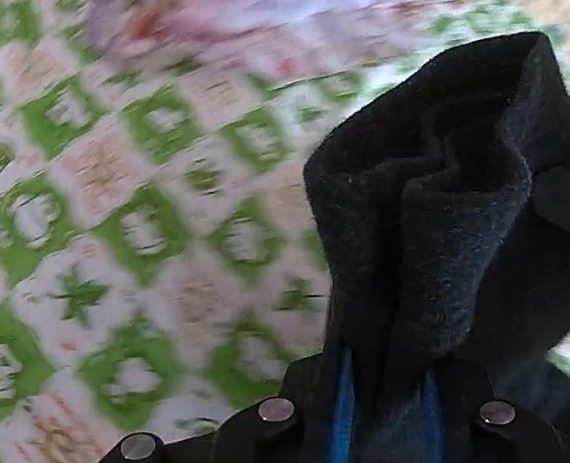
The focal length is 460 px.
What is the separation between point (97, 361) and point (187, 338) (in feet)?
0.142

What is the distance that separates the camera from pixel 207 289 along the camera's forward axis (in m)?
0.215

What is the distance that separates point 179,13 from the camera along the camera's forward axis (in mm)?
268

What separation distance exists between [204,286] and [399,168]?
5.60 inches

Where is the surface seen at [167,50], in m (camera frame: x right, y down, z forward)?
(-0.077, -0.108, 0.261)

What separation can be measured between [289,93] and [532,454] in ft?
0.899

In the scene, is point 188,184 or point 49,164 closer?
point 49,164

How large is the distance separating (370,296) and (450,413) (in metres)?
0.030

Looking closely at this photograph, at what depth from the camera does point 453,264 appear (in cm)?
8.7

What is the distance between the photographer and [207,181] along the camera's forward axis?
0.242 m

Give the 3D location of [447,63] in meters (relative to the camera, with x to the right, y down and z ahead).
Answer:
(0.043, -0.046, 0.113)

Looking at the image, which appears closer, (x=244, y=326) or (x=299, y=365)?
(x=299, y=365)

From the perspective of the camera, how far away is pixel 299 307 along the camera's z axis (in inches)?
9.27

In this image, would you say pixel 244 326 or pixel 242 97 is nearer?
pixel 244 326

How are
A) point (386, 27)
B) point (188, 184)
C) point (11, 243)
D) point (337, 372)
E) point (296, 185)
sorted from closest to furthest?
1. point (337, 372)
2. point (11, 243)
3. point (188, 184)
4. point (296, 185)
5. point (386, 27)

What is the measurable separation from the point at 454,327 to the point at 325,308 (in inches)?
5.95

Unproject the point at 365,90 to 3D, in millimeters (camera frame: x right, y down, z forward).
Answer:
(60, -108, 337)

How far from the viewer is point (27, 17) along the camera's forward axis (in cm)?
22.8

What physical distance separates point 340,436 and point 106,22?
0.271 metres

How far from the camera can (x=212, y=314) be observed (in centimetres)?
21.0

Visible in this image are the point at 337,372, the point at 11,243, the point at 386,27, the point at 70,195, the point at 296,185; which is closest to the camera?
the point at 337,372

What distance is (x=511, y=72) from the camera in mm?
114

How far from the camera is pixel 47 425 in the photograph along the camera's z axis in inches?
5.91
